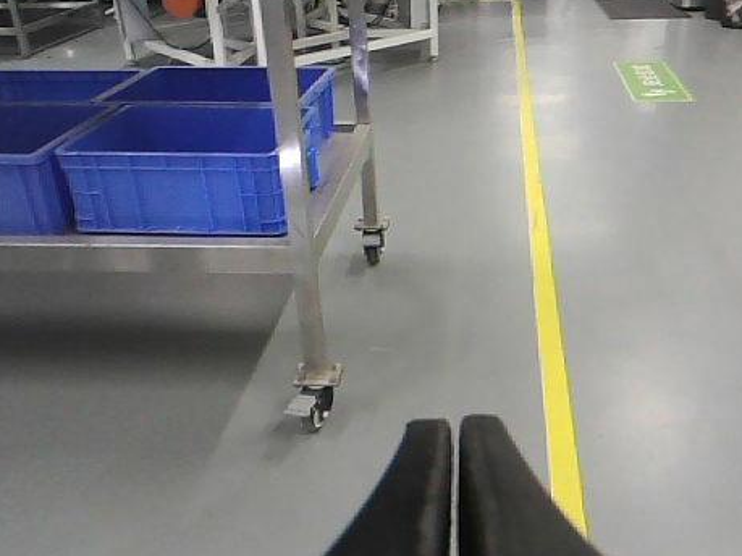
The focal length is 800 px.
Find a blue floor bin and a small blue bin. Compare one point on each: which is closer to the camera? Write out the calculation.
Blue floor bin: pixel (162, 168), depth ≈ 145.7 cm
Small blue bin: pixel (4, 84), depth ≈ 203.0 cm
Compare the depths: 145.7 < 203.0
Answer: blue floor bin
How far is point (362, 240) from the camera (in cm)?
221.9
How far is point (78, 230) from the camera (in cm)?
153.8
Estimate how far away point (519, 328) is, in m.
1.905
